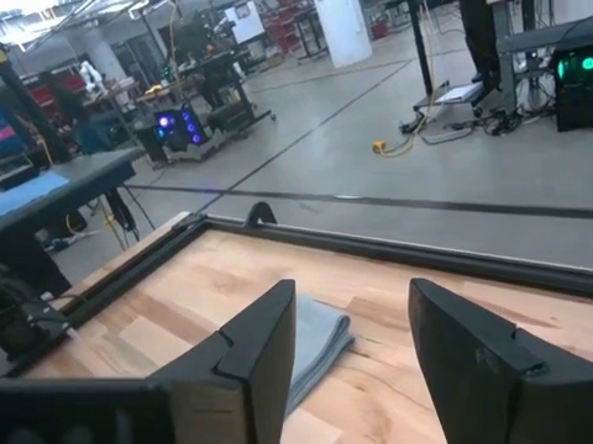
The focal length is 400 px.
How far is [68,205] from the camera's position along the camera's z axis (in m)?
1.010

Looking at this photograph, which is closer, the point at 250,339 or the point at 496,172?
the point at 250,339

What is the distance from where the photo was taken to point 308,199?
285.9 centimetres

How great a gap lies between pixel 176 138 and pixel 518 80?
3.554m

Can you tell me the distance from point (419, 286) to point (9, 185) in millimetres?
1528

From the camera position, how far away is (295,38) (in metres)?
5.703

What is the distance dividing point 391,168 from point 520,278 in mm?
2474

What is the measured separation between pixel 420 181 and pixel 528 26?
1396mm

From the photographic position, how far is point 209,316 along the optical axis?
58.2 cm

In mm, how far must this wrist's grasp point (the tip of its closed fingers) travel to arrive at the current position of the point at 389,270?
433

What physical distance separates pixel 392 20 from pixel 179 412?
6.782m

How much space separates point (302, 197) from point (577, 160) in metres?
1.703

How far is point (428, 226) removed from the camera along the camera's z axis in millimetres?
2092

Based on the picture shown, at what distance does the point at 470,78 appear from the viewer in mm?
3349

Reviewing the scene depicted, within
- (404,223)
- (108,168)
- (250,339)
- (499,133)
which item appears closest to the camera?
(250,339)

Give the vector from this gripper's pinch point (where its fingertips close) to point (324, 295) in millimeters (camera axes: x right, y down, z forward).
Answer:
(22, 78, 422)

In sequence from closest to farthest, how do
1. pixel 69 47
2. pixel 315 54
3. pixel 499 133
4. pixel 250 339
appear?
pixel 250 339, pixel 499 133, pixel 69 47, pixel 315 54

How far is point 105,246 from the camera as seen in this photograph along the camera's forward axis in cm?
333.4

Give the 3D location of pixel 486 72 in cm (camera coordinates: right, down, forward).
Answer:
(151.5, -119.8, 312.4)

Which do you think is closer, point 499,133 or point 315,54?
point 499,133

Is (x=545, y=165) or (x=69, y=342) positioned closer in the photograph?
(x=69, y=342)

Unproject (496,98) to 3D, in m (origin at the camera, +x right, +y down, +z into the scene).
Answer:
(1.591, -0.990, 3.117)

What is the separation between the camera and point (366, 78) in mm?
4960

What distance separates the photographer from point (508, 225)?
1.879 meters

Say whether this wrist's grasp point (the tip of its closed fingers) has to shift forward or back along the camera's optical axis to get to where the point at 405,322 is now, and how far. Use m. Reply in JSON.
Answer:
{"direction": "forward", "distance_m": 0.331}

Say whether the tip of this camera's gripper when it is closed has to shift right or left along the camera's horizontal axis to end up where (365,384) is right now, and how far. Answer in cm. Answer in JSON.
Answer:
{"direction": "right", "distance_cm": 5.3}

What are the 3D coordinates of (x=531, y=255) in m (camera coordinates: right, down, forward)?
(1.005, 0.145, 1.659)
